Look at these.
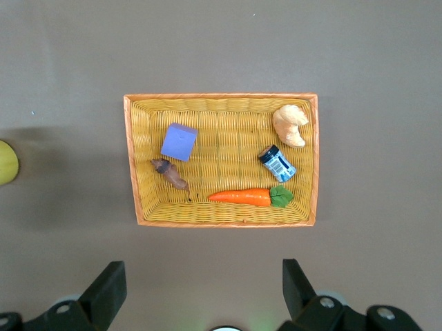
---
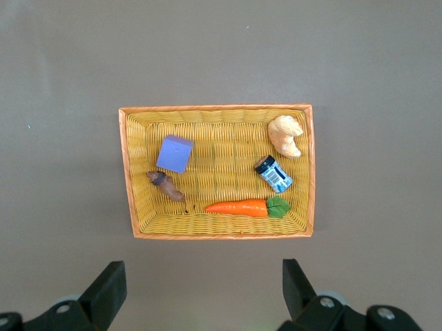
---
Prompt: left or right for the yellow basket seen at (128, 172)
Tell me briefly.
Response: The yellow basket seen at (128, 172)? left.

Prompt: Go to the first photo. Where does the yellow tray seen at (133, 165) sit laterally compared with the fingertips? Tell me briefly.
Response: Roughly 172 mm left for the yellow tray seen at (133, 165).

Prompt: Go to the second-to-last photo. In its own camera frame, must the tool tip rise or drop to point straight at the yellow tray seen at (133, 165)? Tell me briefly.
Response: Up, in its own frame.

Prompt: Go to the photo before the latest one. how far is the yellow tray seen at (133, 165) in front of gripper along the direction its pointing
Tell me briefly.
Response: Approximately 401 mm.

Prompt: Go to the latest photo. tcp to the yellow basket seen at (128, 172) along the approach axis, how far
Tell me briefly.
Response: Estimated 396 mm.

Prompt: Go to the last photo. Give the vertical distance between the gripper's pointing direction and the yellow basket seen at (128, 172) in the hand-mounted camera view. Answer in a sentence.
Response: Jog 3 mm up.

